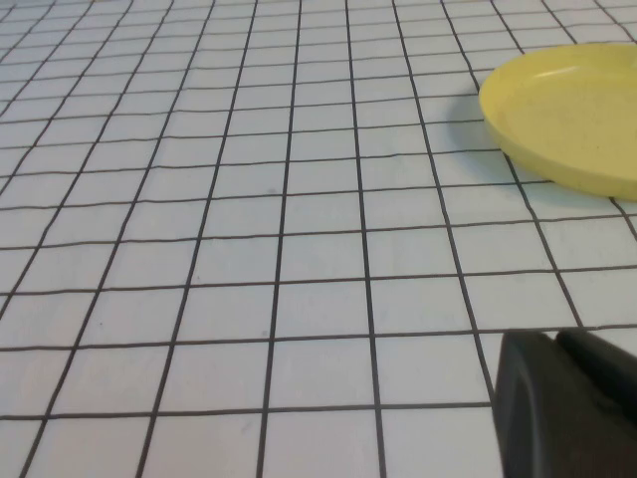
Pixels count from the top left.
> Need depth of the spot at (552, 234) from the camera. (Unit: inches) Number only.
13.2
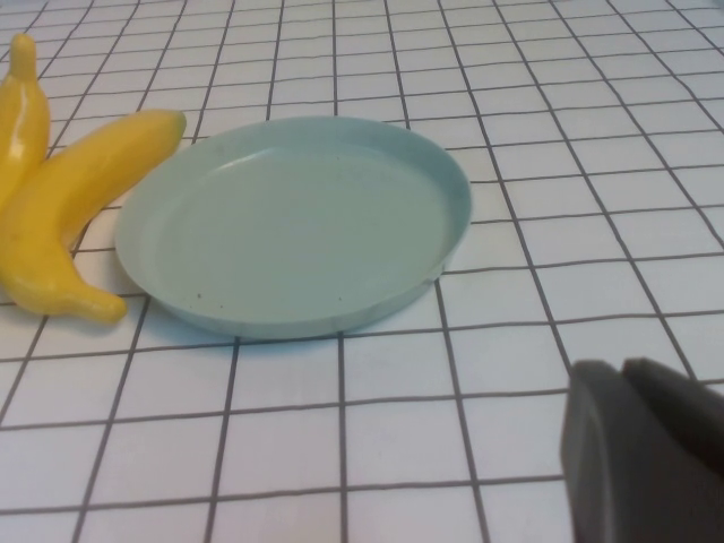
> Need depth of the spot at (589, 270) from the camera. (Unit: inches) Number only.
13.5
